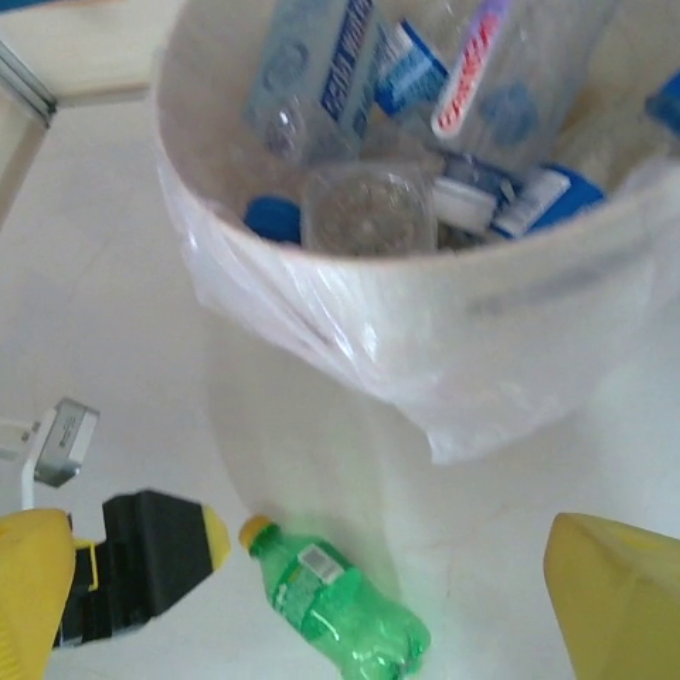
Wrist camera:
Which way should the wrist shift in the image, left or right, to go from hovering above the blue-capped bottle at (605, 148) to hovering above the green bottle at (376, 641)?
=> left
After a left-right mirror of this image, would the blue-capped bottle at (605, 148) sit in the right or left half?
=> left
